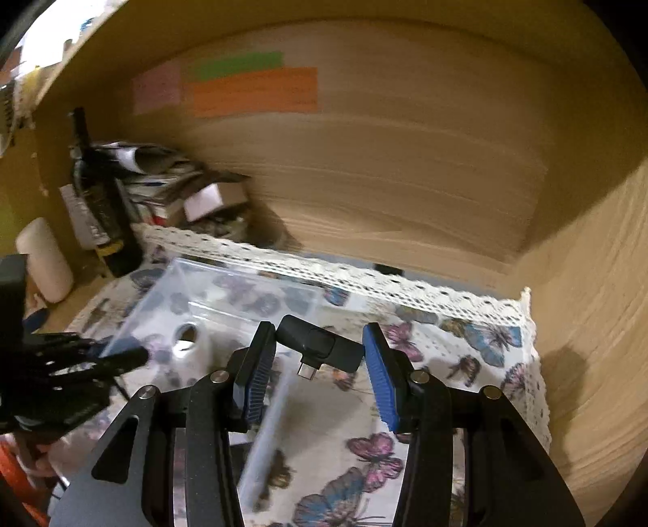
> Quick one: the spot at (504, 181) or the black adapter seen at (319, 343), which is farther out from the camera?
Between the black adapter seen at (319, 343) and the spot at (504, 181), the more distant from the lens is the spot at (504, 181).
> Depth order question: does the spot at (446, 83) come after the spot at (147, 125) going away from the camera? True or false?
false
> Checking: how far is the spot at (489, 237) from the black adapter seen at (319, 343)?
As the crow flies, the spot at (489, 237) to the black adapter seen at (319, 343) is 12.0 inches.
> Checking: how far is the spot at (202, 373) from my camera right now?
Relative to the camera, the spot at (202, 373) sits at a depth of 7.6 inches.
